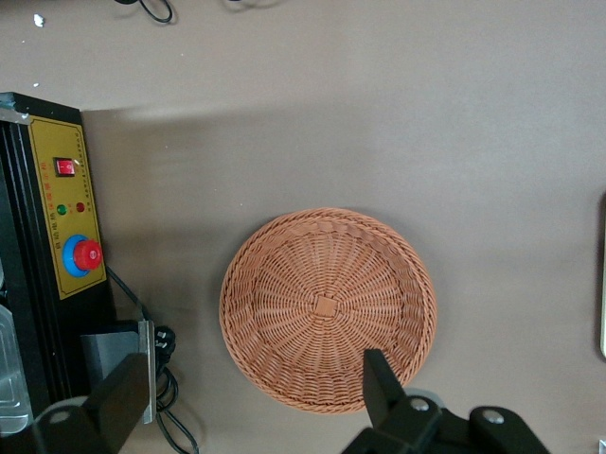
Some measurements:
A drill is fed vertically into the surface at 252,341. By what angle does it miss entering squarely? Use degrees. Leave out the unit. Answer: 54
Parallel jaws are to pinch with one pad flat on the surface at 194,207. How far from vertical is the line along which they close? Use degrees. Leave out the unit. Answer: 0
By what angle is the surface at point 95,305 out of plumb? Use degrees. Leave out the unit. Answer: 1
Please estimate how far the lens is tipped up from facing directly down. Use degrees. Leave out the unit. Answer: 10
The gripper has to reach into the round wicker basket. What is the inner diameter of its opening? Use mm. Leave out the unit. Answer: 273
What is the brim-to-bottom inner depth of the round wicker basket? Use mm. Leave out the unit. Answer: 45
